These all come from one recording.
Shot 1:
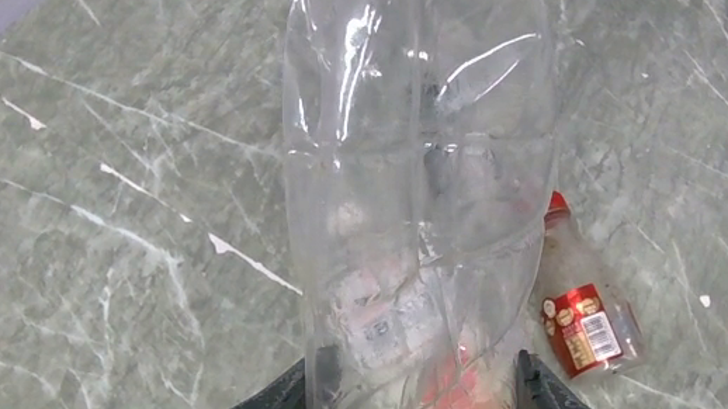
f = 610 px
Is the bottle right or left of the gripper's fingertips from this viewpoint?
right

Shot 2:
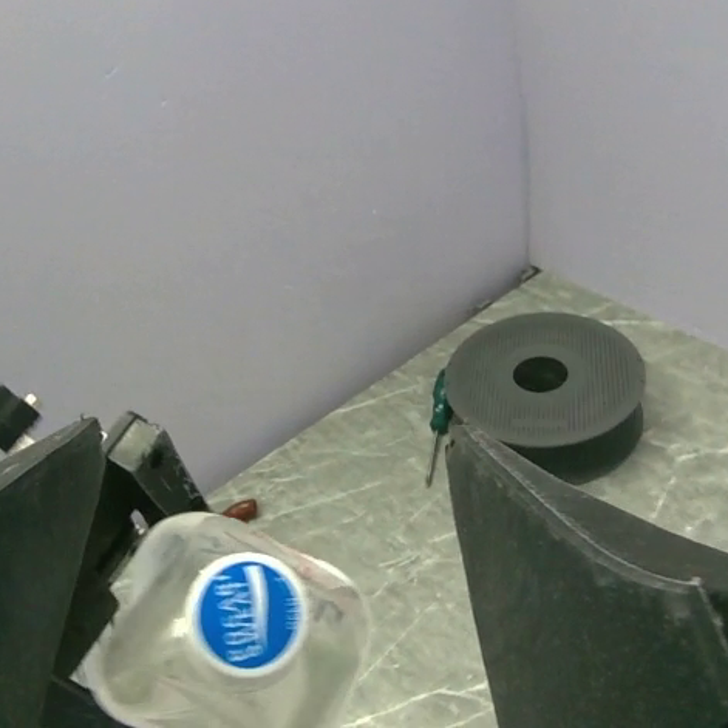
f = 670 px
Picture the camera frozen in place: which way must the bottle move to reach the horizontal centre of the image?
right

